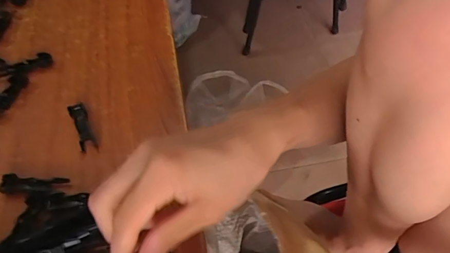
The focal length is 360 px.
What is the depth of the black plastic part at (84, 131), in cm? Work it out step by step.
Opposite edges: (81, 102), (97, 150)
Physical span ≈ 4.6 cm
Span in the image = √((97 - 81)² + (150 - 102)²) = 51 px
Depth = focal length × physical span / span in the image = 360 × 4.6 / 51 = 32.5 cm
